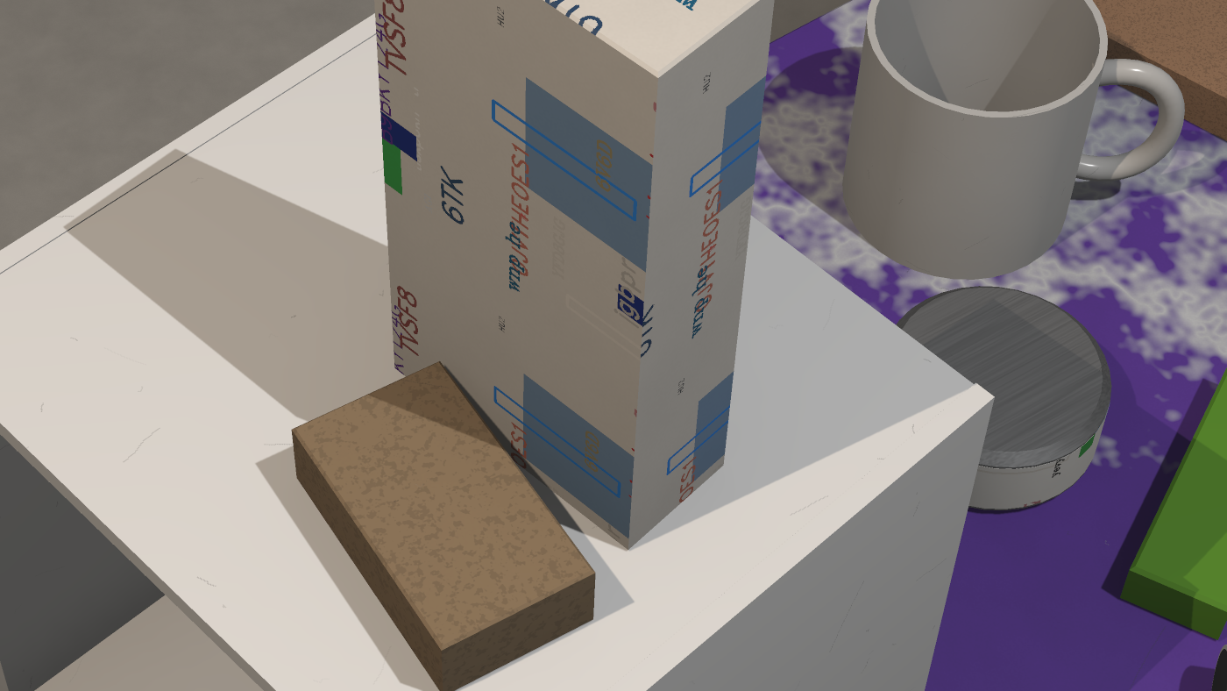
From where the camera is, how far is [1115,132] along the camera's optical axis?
1088 millimetres

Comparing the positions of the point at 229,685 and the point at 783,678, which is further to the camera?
the point at 229,685

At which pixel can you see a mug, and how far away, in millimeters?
(977, 163), 982 millimeters

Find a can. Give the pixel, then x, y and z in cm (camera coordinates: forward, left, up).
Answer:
(1027,385), at (95.8, -15.2, -1.5)

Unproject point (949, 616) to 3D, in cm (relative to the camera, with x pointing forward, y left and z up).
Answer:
(93.6, -12.0, -9.7)

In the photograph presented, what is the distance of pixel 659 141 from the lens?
0.574 metres

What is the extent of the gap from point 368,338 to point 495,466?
76 mm

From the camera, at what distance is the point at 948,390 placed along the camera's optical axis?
73.4 cm

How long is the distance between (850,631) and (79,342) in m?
0.237

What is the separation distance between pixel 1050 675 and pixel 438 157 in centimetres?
37.8

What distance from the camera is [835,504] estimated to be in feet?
2.322

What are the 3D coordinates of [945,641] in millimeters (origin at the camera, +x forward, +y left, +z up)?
(930, -118, -105)

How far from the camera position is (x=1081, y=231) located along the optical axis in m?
1.053

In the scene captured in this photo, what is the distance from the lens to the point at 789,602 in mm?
709

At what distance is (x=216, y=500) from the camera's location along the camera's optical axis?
70.3 centimetres

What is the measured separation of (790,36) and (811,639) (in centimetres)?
43.4

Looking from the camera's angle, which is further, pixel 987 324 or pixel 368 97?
pixel 987 324

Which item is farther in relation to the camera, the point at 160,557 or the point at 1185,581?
the point at 1185,581

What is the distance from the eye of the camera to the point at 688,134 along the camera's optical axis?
583 millimetres
